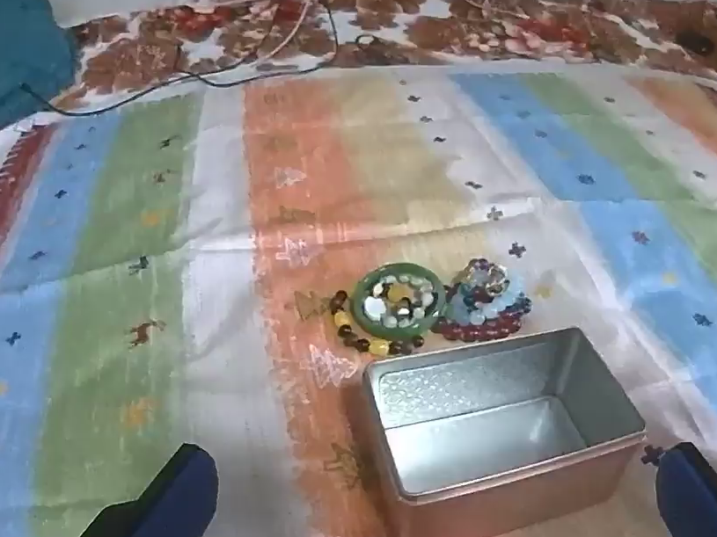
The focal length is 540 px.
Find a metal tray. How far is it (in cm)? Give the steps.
Pixel: (498, 436)
Edge pixels: (479, 344), (529, 524)
Apparent size = √((529 − 479)² + (524 − 344)²) = 187 px
True size ≈ 11.1 cm
Distance from the camera = focal length × true size ÷ apparent size = 540 × 11.1 ÷ 187 = 32.1 cm
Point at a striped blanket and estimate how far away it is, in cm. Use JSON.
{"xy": [131, 286], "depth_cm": 41.0}
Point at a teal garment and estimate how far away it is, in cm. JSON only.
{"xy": [10, 59], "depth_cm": 64.1}
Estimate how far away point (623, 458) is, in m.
0.280
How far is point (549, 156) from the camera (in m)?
0.637
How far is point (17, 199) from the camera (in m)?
0.496
